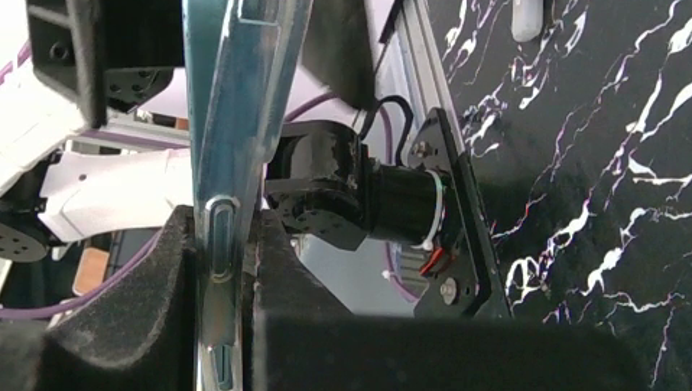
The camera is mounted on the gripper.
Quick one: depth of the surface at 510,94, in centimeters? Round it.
Close to 45 centimeters.

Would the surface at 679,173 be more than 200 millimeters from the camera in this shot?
yes

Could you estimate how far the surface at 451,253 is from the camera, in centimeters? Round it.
Approximately 50 centimeters.

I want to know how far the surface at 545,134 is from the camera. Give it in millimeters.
404 millimeters from the camera.

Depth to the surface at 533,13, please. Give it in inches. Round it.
Depth: 17 inches.

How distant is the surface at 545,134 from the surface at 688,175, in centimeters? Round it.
Just about 12 centimeters.

